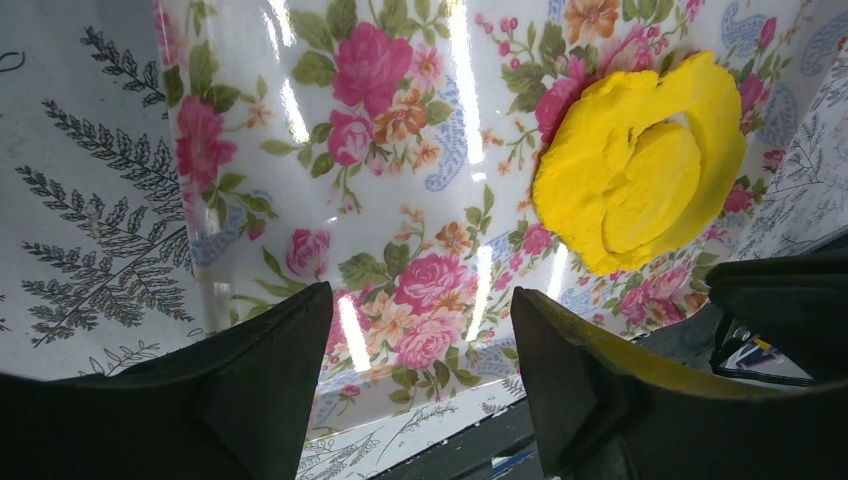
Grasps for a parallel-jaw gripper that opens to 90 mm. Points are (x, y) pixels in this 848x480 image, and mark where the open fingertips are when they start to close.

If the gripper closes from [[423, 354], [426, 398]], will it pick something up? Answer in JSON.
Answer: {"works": true}

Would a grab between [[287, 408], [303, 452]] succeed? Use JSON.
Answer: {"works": false, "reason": "slips"}

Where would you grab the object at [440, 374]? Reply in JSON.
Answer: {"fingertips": [[413, 414], [425, 339]]}

